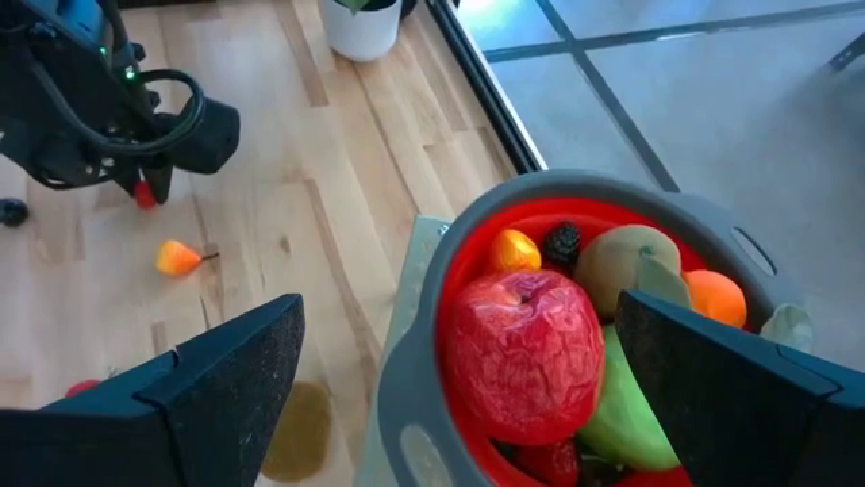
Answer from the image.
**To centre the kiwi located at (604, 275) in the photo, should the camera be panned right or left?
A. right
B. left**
A

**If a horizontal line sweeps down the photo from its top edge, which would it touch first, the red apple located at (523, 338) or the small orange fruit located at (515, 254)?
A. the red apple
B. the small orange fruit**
B

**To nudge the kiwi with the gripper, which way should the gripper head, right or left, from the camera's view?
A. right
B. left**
A

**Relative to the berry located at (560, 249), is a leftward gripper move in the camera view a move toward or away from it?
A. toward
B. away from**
B

